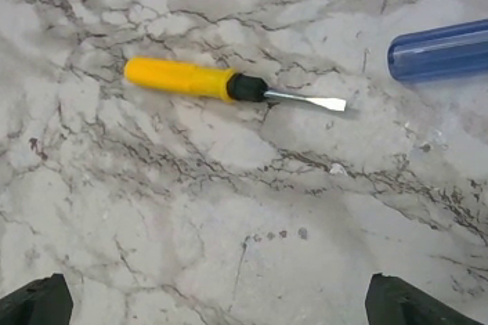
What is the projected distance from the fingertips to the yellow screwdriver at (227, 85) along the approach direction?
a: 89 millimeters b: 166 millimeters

b

